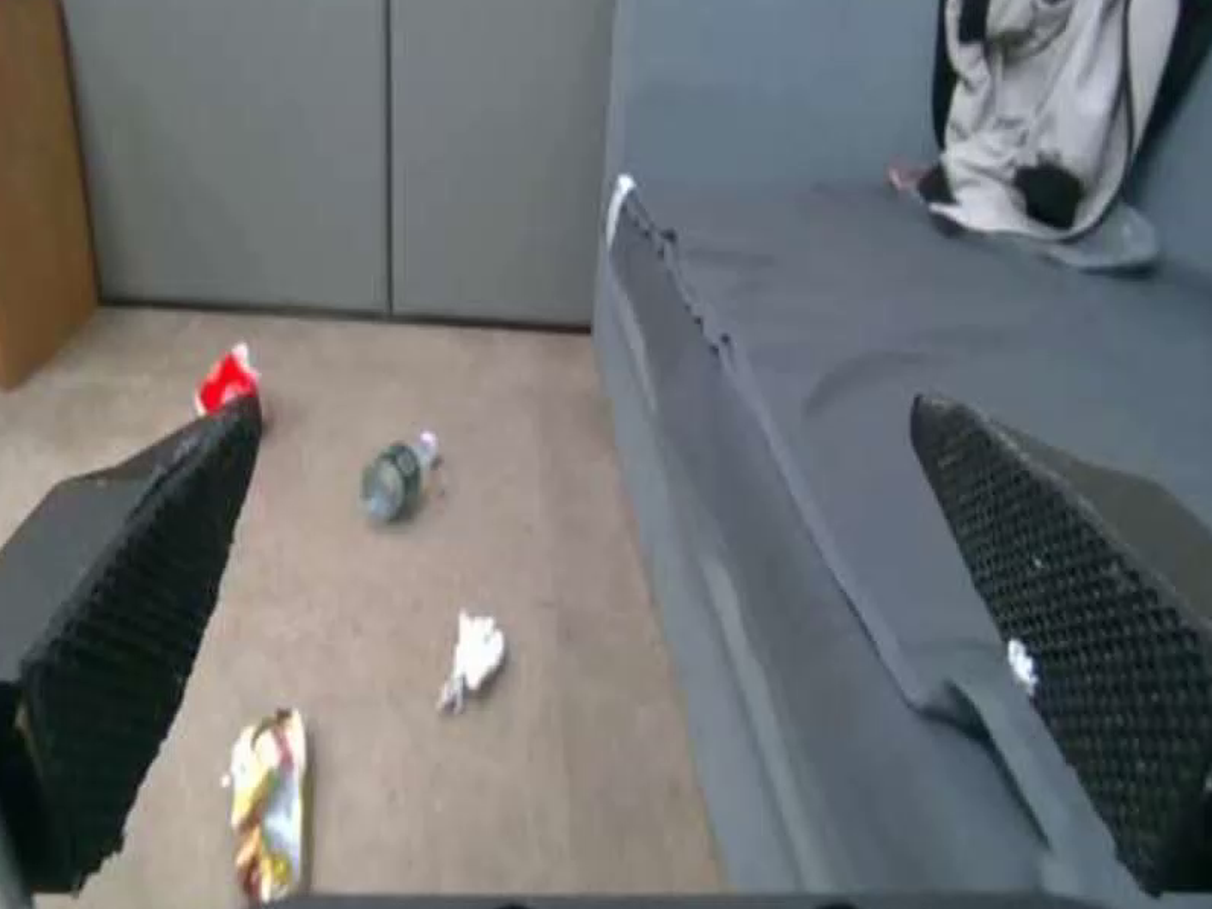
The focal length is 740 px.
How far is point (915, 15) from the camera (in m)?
1.156
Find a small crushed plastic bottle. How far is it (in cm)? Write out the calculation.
Pixel: (398, 472)
Edges: (371, 461), (422, 487)
Span in the image = sqrt((422 - 371)^2 + (487 - 461)^2) = 57 px
Actual span: about 7.4 cm
Distance = focal length * actual span / span in the image = 740 * 7.4 / 57 = 96.1 cm
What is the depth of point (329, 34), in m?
1.301
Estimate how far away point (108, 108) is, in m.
1.327
